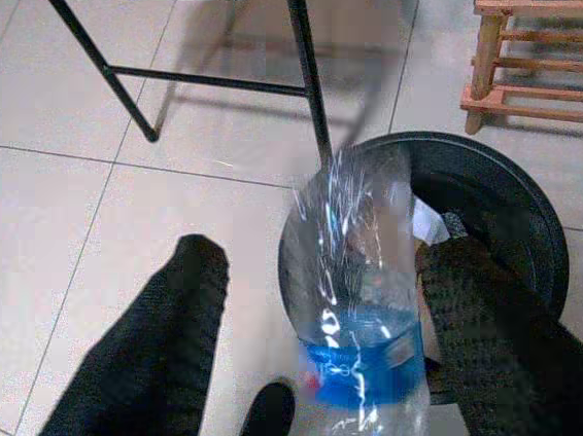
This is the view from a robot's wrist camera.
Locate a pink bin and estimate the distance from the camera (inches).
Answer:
Not visible
